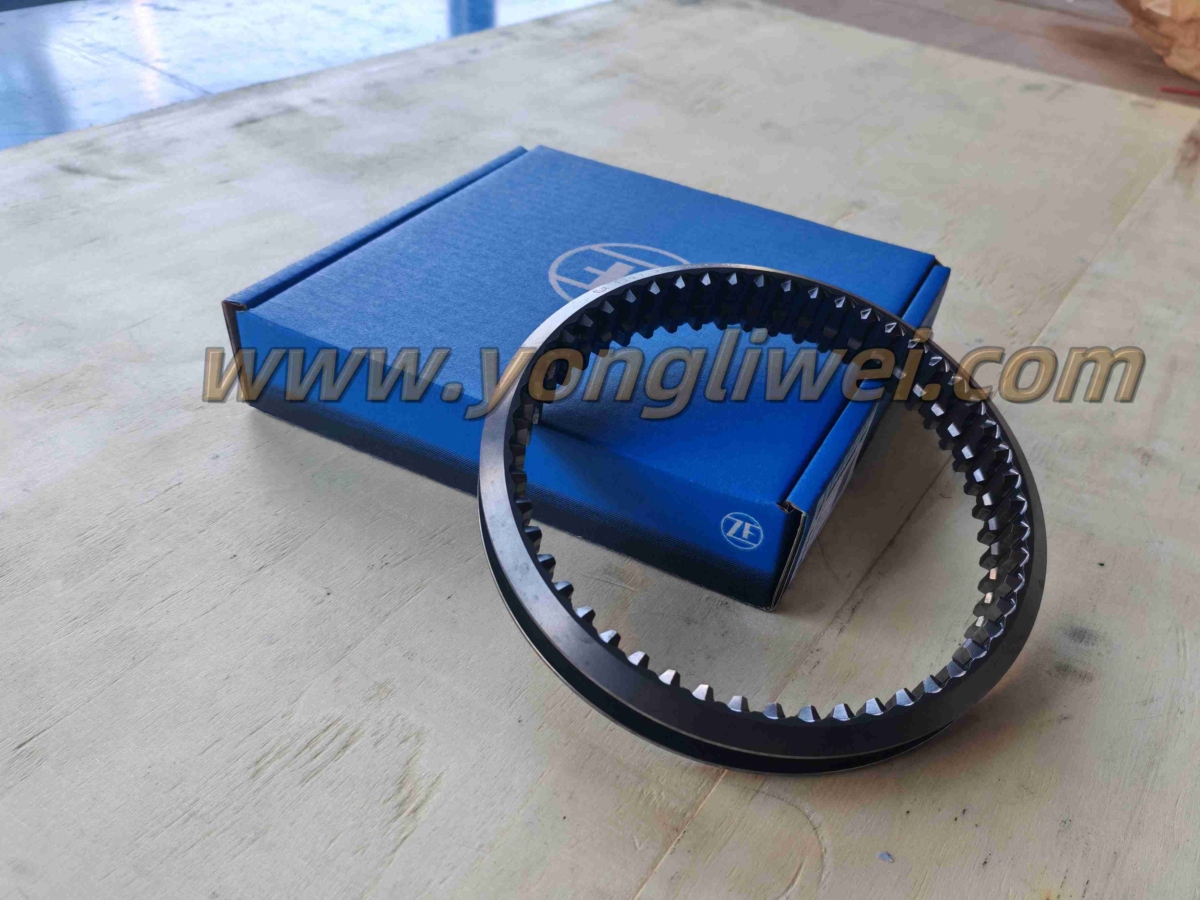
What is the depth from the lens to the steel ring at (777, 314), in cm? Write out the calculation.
Edges: (480, 524), (1045, 524)
Real size across the line of sight ≈ 16.7 cm
Apparent size = 1045 − 480 = 565 px
Focal length ≈ 1050 px
Distance = focal length × real size / apparent size = 1050 × 16.7 / 565 = 31.0 cm
